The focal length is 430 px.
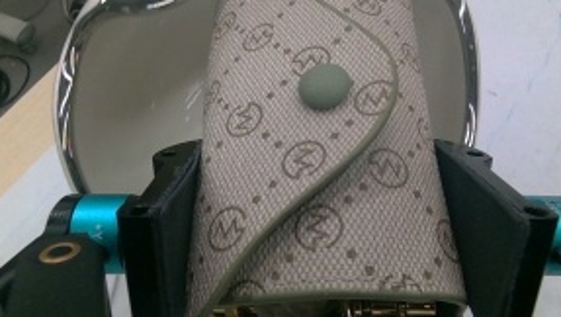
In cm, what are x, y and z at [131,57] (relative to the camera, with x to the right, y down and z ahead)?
(-4.9, -3.3, 14.0)

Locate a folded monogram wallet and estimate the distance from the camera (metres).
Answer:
(315, 159), 0.074 metres

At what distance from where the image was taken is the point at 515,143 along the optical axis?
199 millimetres

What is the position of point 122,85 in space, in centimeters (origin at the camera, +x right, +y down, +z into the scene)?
(-5.2, -2.4, 14.0)

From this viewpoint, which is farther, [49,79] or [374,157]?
[49,79]

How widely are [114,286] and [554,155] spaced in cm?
21.0

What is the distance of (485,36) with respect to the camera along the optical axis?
230 millimetres

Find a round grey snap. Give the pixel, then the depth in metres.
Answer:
(325,87), 0.078 metres

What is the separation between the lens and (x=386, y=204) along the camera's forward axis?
0.074 m

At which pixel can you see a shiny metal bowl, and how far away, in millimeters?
[94,51], 126 millimeters

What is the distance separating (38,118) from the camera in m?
0.276

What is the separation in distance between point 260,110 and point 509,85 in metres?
0.179

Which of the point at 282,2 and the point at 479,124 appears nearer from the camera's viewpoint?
the point at 282,2

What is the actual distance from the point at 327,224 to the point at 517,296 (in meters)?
0.034

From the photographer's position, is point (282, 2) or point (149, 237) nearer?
point (149, 237)

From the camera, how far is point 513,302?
7.1 cm

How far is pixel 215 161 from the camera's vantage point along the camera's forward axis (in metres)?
0.081

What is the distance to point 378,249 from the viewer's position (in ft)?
0.232

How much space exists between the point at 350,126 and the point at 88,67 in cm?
8.8

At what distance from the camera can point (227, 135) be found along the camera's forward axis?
0.082 meters
